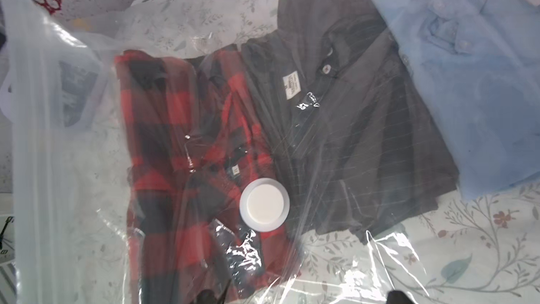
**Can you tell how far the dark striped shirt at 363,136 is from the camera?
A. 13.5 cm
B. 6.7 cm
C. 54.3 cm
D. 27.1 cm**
D.

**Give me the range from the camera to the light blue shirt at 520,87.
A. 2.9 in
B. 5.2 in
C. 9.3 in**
C.

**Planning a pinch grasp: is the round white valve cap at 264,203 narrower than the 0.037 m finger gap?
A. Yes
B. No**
B.

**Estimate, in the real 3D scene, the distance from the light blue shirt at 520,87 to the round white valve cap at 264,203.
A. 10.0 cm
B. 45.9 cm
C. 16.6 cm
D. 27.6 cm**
D.

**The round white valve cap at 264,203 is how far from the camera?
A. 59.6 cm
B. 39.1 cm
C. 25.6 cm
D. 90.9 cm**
C.

